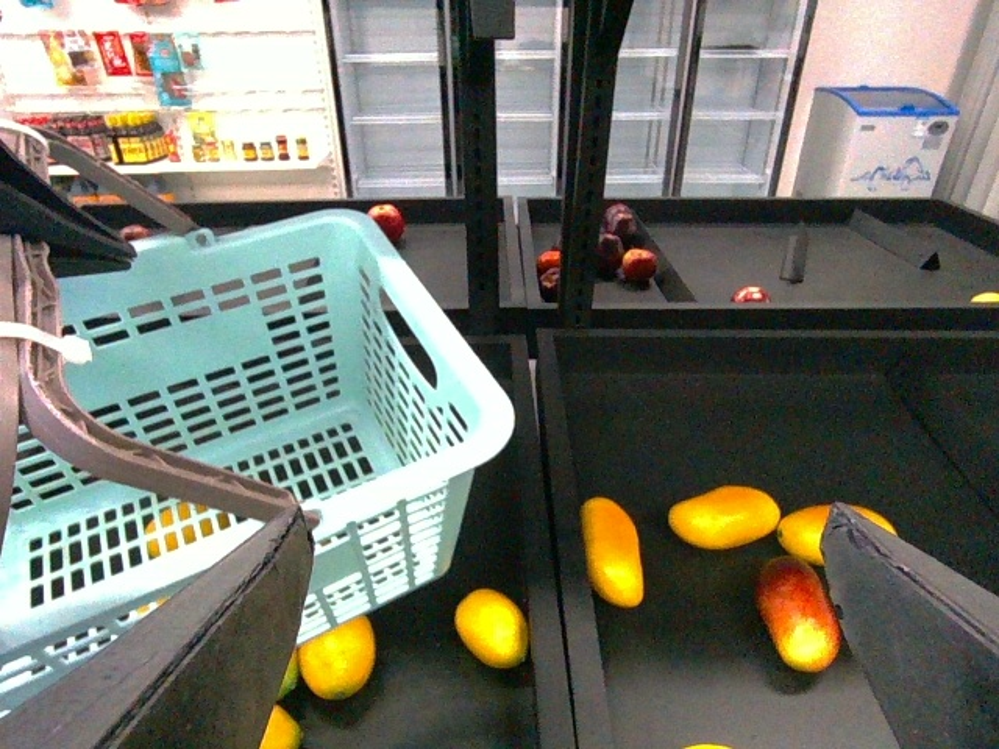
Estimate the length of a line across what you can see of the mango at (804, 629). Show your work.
True size ≈ 10.8 cm
Edges: (773, 559), (823, 670)
Size in the image = √((823 − 773)² + (670 − 559)²) = 122 px
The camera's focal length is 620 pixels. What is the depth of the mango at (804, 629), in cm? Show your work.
Depth = focal length × true size ÷ size in the image = 620 × 10.8 ÷ 122 = 54.9 cm
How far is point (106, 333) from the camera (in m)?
0.461
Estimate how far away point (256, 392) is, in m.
0.554
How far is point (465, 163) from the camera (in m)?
0.830
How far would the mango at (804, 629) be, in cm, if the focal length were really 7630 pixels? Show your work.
Depth = focal length × true size ÷ size in the image = 7630 × 10.8 ÷ 122 = 675.4 cm
